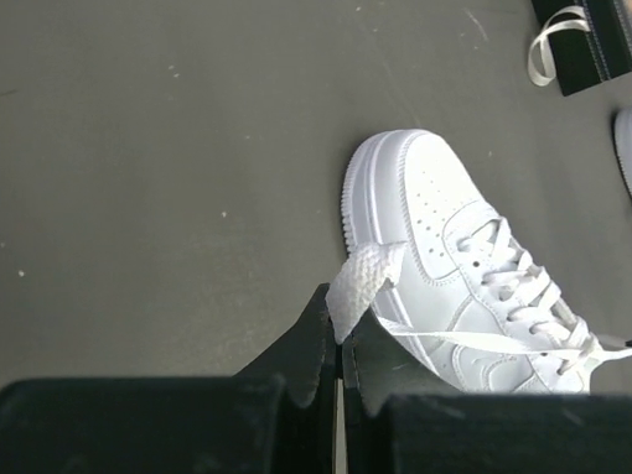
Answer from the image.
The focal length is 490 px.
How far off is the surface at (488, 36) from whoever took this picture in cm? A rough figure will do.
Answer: About 47 centimetres.
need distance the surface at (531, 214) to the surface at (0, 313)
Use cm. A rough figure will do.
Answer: About 44 centimetres.
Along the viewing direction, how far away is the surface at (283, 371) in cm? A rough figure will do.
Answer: About 8 centimetres from the camera.
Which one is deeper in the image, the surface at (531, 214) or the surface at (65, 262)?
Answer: The surface at (531, 214) is further.
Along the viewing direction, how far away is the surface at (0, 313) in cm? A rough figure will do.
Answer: Approximately 22 centimetres.
